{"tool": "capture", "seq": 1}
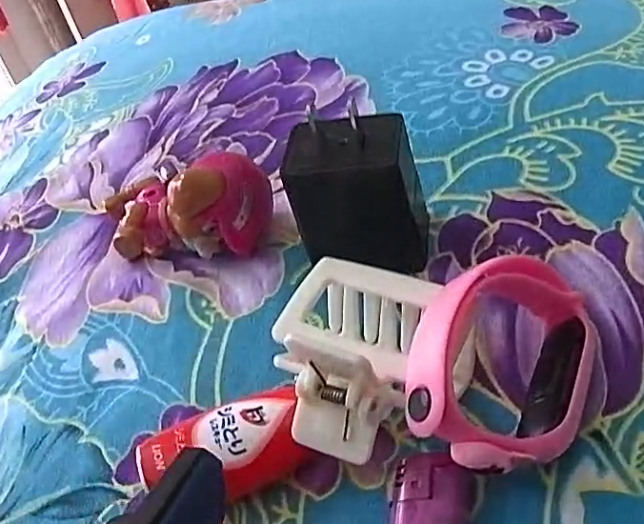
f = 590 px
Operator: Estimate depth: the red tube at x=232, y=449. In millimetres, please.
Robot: 151
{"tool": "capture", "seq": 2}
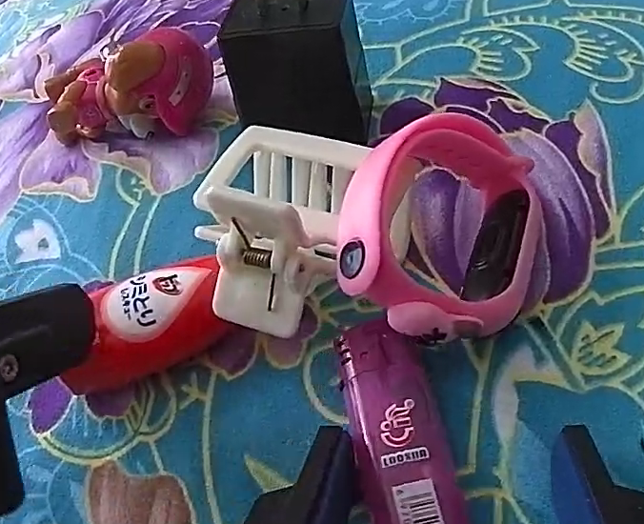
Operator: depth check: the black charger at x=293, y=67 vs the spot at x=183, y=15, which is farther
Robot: spot at x=183, y=15
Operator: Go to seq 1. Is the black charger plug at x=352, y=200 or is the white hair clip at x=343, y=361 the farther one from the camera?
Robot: black charger plug
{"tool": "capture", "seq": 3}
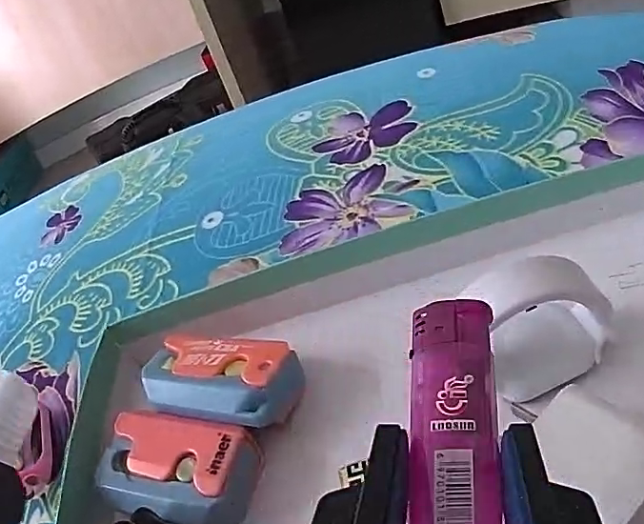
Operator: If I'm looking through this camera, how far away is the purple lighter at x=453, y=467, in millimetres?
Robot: 112
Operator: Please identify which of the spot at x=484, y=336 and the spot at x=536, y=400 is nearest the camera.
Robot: spot at x=484, y=336
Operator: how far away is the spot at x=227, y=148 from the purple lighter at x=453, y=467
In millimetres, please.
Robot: 340
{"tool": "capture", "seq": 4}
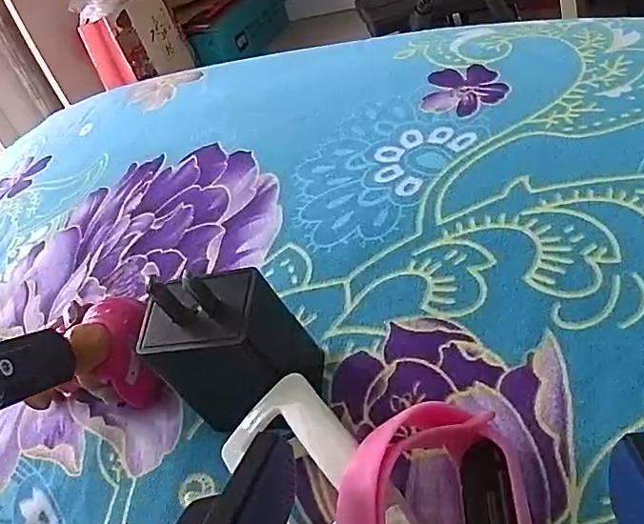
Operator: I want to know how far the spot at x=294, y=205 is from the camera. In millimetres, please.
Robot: 263
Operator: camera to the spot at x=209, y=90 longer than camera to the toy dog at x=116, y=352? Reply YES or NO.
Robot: YES
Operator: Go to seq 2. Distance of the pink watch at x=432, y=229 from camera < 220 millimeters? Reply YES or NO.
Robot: YES
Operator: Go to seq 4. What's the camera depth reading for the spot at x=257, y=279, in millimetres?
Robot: 167
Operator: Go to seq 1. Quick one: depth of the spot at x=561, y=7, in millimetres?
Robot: 292
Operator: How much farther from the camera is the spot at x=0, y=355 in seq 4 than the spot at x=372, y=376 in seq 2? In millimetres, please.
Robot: 24
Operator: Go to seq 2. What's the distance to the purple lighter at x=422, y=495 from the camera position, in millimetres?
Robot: 110
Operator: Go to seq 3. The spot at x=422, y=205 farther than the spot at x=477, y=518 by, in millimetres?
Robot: 196
